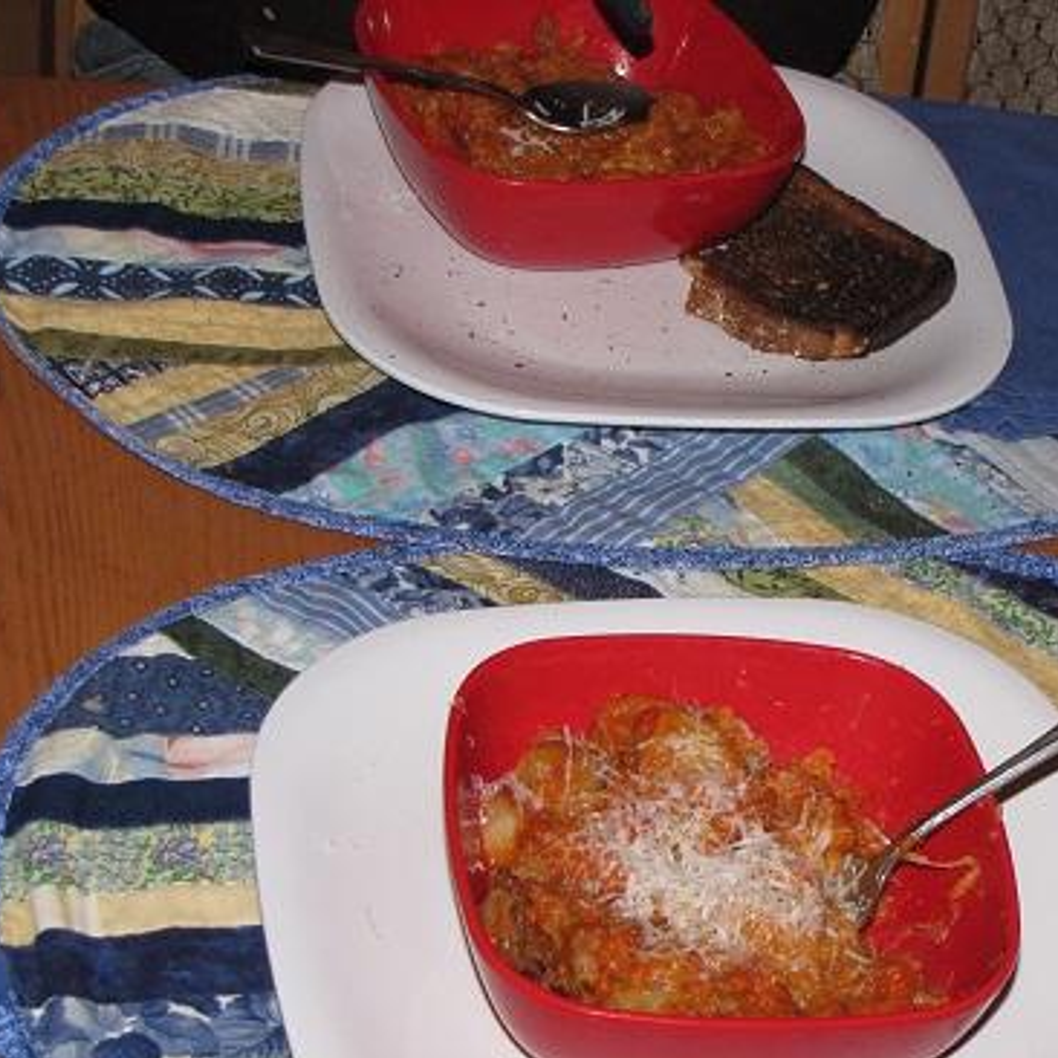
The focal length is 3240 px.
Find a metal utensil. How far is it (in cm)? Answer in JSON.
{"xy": [530, 102], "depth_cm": 124.7}
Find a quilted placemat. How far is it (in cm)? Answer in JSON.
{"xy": [371, 455], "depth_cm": 112.8}
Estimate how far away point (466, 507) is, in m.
1.11
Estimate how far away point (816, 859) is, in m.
0.94
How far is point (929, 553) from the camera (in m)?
1.11
